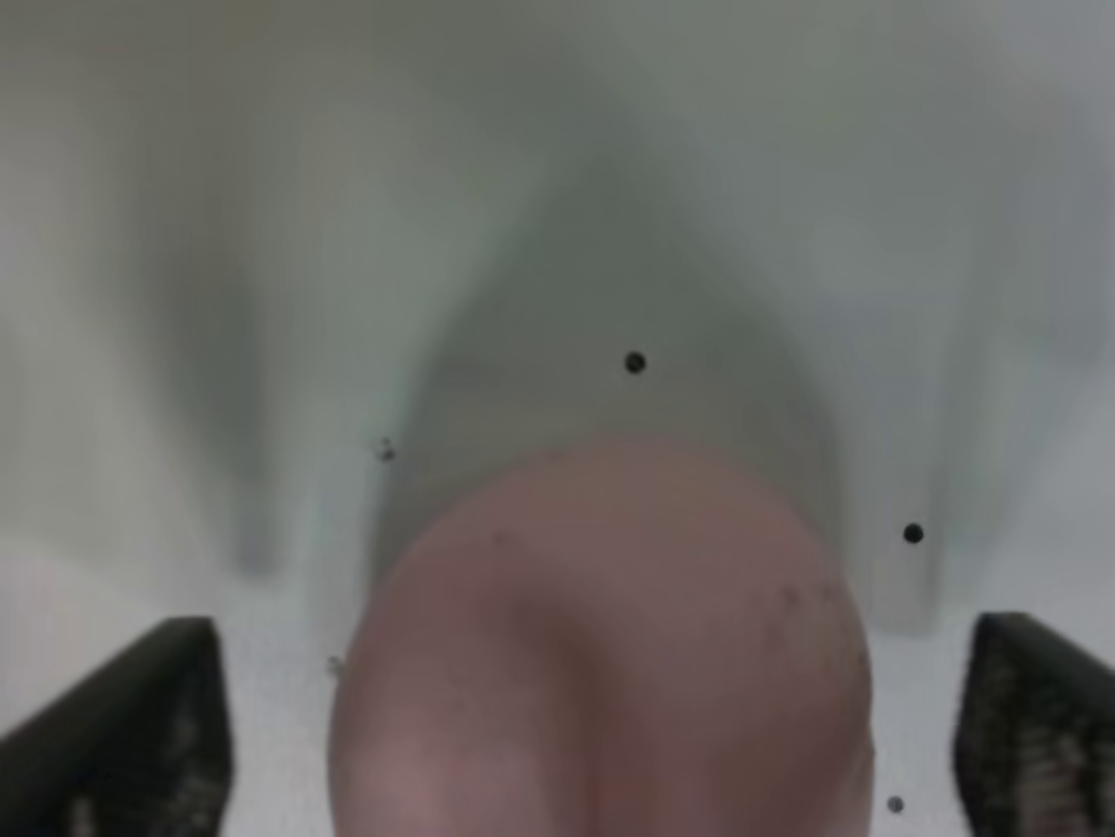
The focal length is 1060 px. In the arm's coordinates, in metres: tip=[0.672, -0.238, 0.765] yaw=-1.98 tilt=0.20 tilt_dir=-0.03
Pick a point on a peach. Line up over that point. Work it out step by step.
Peach: at (601, 646)
Where the gripper would land: (583, 684)
Error right in the picture ≈ 0.002 m
Error up in the picture ≈ 0.010 m
Picture right, in the arm's axes = (cos(yaw), sin(yaw)) = (cos(-1.98), sin(-1.98)) = (-0.398, -0.917)
Picture up, in the arm's axes = (-sin(yaw), cos(yaw)) = (0.917, -0.398)
Move = error right × picture right + error up × picture up = 0.002 × (-0.398, -0.917) + 0.010 × (0.917, -0.398) = (0.008, -0.006) m
Goal = tip + move = (0.672, -0.238) + (0.008, -0.006) = (0.680, -0.244) m
Distance to move = √(0.008² + (-0.006)²) = 0.010 m
Lined up before moving (within 0.02 m)? 0.010 < 0.02, so yes
